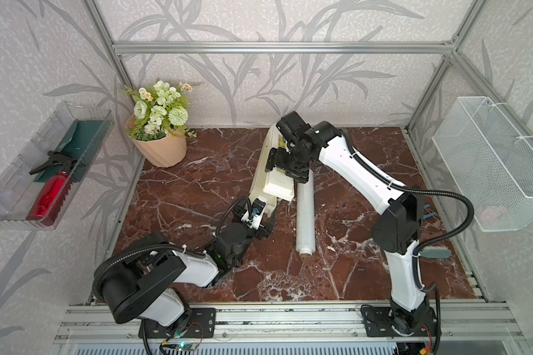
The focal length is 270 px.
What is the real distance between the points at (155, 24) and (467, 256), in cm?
130.0
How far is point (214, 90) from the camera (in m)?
1.13
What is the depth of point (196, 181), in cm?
105.1
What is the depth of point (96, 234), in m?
0.91
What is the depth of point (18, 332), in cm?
62.7
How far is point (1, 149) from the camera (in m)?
0.59
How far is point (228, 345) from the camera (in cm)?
72.9
